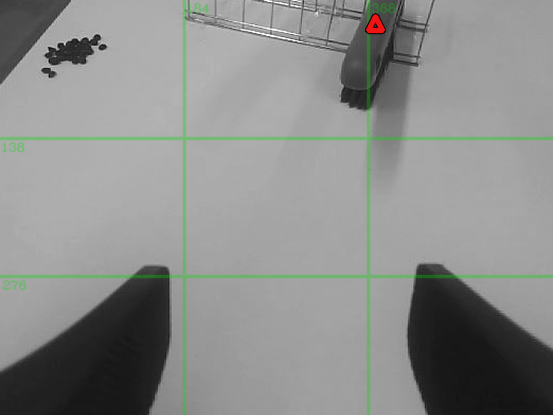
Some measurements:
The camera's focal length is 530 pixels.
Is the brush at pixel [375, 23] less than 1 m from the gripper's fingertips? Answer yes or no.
Yes
